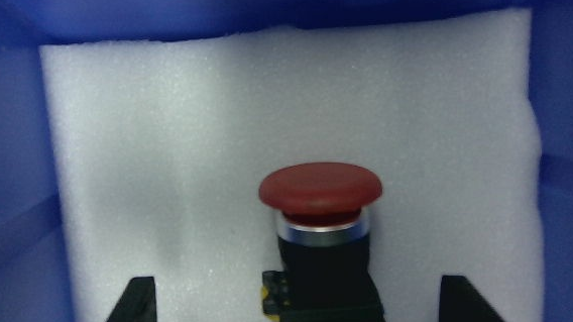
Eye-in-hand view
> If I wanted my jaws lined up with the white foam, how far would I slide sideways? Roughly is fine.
5 cm to the left, more or less.
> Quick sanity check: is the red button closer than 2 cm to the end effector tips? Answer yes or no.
no
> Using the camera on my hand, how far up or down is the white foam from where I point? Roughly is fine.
Go 5 cm up.
